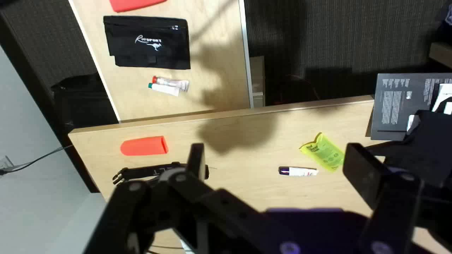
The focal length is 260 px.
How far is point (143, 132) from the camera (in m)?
0.578
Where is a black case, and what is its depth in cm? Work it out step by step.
Location: (146, 39)
Edge pixels: (107, 40), (189, 44)
Span in the image = √((189 - 107)² + (44 - 40)²) = 82 px
Actual span ≈ 17.0 cm
Distance = focal length · actual span / span in the image = 260 · 17.0 / 82 = 53.9 cm
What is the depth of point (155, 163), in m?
0.622
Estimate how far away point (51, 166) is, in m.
1.457
